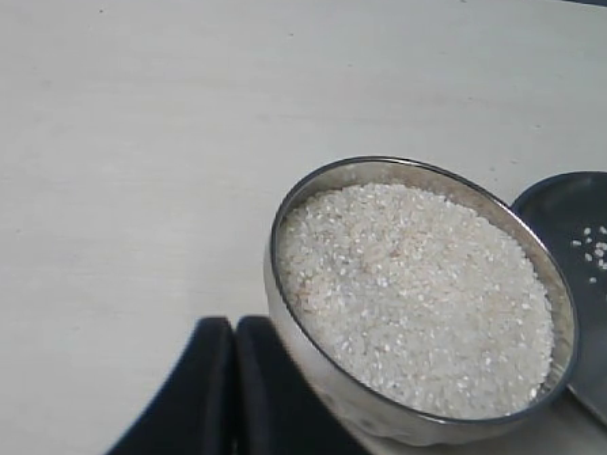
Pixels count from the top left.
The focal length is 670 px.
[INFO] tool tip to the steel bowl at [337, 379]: 5 in
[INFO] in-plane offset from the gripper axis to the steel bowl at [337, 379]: right by 2 in / down by 3 in
